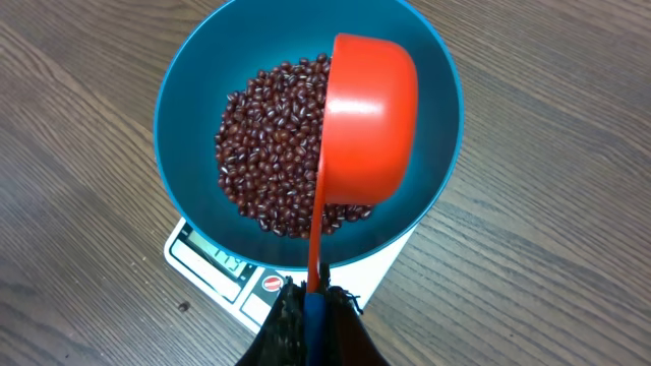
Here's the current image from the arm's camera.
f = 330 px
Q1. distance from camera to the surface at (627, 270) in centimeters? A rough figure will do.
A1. 23 centimetres

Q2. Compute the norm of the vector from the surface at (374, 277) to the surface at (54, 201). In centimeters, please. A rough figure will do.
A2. 29 centimetres

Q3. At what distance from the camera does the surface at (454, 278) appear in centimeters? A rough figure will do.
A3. 25 centimetres

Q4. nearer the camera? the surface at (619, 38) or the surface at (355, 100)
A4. the surface at (355, 100)

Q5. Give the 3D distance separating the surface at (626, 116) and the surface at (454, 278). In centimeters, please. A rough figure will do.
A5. 19 centimetres

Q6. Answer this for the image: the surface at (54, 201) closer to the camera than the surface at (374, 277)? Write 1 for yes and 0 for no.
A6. 0

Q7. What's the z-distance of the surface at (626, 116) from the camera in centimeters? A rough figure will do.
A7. 26 centimetres

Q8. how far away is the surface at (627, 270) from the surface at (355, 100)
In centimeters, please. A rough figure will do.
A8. 26 centimetres

